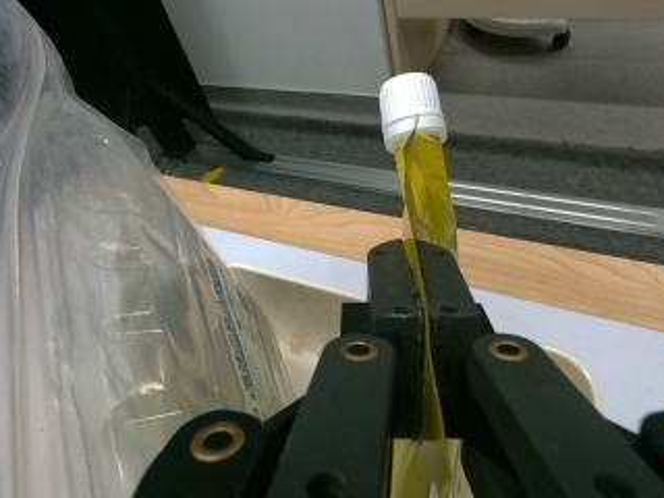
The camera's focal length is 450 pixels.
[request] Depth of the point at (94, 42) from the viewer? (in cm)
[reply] 130.2cm
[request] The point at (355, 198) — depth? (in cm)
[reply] 131.6cm
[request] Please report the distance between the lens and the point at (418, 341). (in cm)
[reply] 8.2cm
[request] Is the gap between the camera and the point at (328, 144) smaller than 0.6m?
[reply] no
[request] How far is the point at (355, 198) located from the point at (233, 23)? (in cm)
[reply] 71.1cm
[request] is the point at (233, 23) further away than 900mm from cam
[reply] yes
